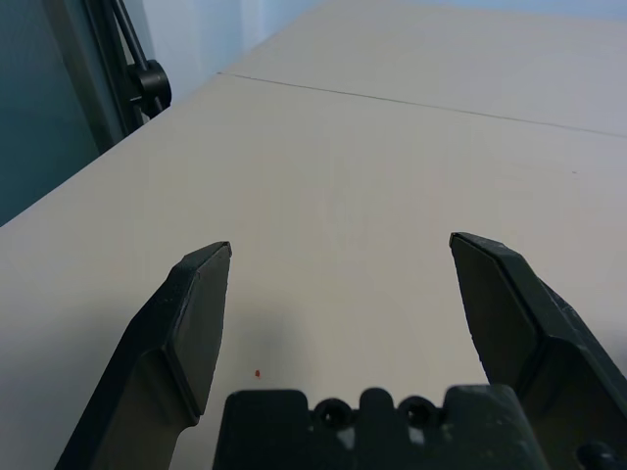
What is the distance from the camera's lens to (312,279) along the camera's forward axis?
0.780 feet

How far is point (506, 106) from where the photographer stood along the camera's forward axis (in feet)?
1.531

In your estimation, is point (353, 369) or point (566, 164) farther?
point (566, 164)

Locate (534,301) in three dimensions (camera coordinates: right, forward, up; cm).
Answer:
(4.7, 8.3, -1.4)

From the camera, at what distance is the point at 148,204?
0.282m

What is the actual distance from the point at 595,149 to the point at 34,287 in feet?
1.635

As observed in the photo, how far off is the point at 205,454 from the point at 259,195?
18.7 cm

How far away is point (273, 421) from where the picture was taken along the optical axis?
0.198 ft

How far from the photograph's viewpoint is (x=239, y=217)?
0.277 m

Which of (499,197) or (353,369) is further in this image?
(499,197)

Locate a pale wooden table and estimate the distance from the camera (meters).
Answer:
(371, 158), 0.354 meters

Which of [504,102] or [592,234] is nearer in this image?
[592,234]

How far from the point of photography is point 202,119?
1.281 feet

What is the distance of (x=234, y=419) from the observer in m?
0.061

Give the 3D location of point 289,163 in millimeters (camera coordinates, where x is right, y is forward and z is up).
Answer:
(-22, 338, 66)

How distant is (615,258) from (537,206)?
0.219ft

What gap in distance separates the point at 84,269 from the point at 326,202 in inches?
6.66

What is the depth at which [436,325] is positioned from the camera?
0.713 feet
